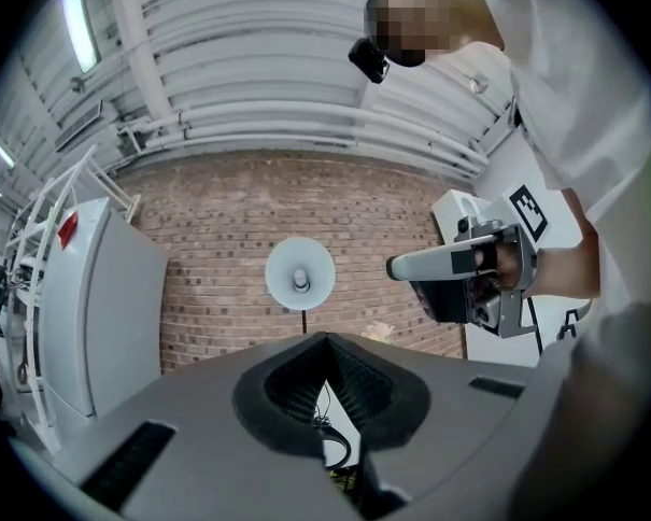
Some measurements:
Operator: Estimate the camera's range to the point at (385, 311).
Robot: approx. 101.7 centimeters
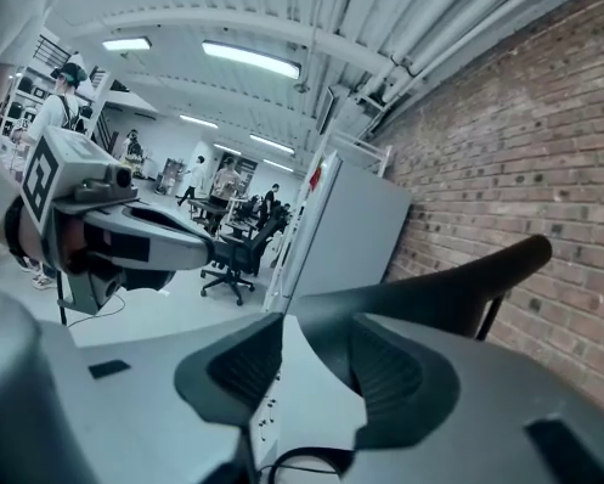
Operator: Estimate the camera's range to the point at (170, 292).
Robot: approx. 161.6 centimeters
